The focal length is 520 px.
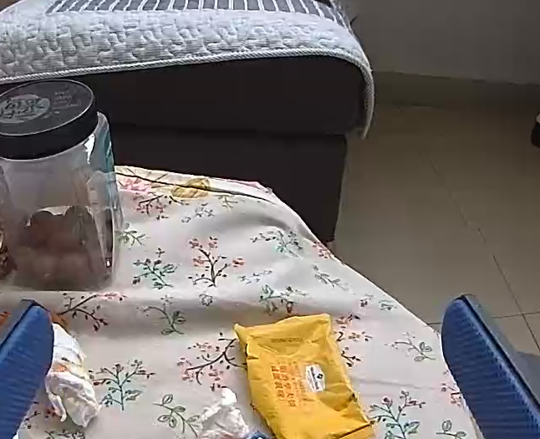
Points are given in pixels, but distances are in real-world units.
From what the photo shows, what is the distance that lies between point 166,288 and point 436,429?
0.242 meters

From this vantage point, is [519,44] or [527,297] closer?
[527,297]

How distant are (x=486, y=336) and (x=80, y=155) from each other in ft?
1.062

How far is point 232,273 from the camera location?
1.474 ft

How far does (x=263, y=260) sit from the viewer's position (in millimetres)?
460

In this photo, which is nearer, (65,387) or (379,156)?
(65,387)

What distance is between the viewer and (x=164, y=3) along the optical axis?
676mm

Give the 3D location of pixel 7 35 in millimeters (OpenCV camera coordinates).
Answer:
(-363, -248, 613)

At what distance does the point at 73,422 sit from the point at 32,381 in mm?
263

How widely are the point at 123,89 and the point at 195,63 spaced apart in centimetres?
10.3

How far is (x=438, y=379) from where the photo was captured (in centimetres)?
36.9

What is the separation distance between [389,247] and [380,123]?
0.472 metres

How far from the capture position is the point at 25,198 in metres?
0.359

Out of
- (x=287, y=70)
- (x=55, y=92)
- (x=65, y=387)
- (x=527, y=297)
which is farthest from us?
(x=527, y=297)

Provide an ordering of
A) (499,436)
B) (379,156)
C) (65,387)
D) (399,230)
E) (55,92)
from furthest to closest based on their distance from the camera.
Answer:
(379,156), (399,230), (55,92), (65,387), (499,436)

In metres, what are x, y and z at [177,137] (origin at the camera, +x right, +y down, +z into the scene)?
(-0.125, -0.110, 0.683)

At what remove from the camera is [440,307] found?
0.779m

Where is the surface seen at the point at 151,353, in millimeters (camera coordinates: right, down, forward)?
(-89, 103, 379)

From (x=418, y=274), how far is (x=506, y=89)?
2.583 feet

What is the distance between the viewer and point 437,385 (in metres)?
0.363

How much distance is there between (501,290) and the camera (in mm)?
811

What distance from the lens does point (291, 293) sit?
430 millimetres

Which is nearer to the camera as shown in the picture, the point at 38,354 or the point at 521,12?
the point at 38,354
